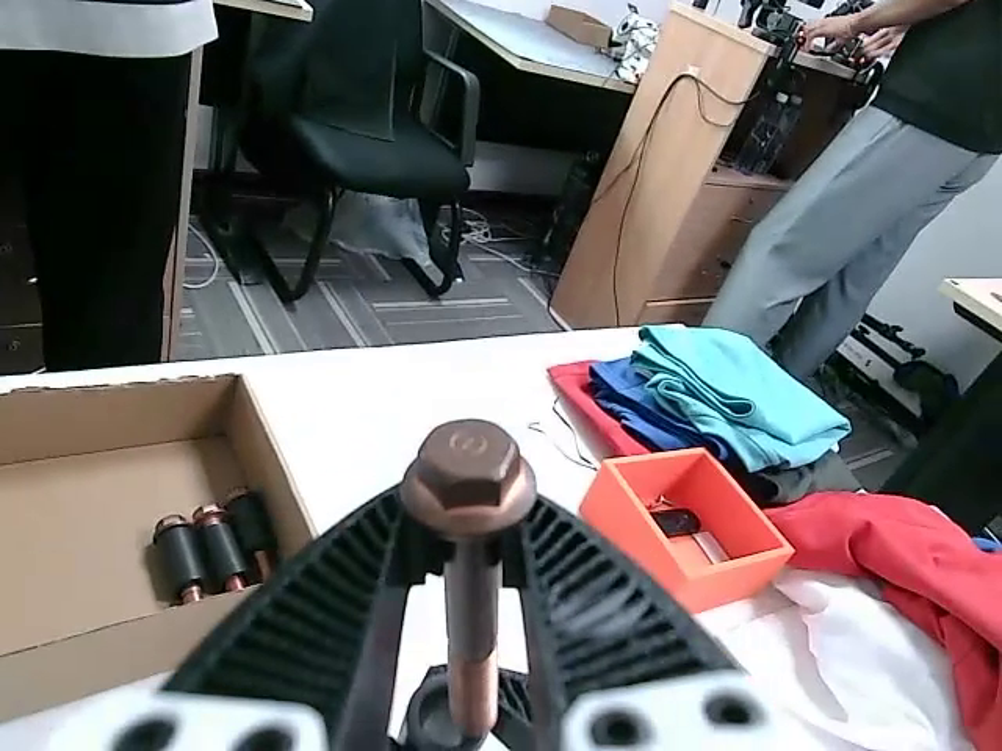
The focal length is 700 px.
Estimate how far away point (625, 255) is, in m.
1.872
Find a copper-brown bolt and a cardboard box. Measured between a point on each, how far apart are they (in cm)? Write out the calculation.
Copper-brown bolt: pixel (467, 485), depth ≈ 11.3 cm
Cardboard box: pixel (105, 460), depth ≈ 41.5 cm
Offset across the image ≈ 22.9 cm
Depth offset = 41.5 - 11.3 = 30.2 cm
Total distance = √(offset across the image² + depth offset²) = √(22.9² + 30.2²) = 37.9 cm
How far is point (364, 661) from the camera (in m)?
0.087
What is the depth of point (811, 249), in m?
1.476
